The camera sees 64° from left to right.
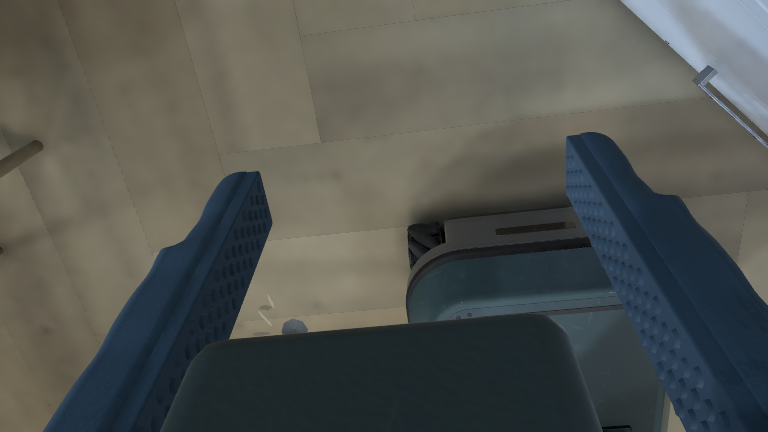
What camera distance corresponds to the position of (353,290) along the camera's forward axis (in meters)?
1.333

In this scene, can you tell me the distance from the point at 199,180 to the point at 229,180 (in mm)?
1102

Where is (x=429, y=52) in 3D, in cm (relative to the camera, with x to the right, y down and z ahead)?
(7.9, -28.5, 108.0)

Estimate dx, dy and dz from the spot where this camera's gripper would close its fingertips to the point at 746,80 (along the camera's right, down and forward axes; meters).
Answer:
(0.388, -0.138, 0.508)

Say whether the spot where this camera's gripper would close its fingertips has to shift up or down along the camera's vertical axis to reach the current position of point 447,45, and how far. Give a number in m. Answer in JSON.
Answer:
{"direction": "up", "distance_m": 0.286}

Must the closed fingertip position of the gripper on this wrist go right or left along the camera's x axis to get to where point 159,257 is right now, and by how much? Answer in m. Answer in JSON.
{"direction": "left", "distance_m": 0.056}

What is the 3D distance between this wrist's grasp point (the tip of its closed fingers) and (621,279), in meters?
0.064

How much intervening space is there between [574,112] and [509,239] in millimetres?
264

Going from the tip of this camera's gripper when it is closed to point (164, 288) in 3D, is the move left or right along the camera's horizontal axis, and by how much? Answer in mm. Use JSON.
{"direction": "left", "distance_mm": 50}

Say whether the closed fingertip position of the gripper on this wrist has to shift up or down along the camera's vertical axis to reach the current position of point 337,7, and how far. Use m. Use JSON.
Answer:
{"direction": "up", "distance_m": 0.343}

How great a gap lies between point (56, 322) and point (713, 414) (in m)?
1.548

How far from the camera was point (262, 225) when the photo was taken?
16.2 cm

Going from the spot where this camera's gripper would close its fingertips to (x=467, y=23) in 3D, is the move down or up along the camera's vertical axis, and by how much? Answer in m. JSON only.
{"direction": "up", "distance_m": 0.318}

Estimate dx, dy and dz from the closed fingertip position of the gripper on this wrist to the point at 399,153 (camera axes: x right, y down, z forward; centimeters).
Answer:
(2.2, -10.9, 100.6)

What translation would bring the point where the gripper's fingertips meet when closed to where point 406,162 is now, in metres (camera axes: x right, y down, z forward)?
(0.035, -0.093, 1.015)

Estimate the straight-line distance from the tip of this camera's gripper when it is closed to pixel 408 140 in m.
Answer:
1.002

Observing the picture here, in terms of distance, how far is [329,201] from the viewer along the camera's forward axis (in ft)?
4.033

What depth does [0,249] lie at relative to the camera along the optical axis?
51.27 inches

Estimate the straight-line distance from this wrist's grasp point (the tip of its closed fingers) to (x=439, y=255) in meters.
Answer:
0.920

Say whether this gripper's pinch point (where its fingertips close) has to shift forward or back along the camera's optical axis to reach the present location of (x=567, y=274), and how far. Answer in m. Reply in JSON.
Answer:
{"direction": "forward", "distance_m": 0.853}
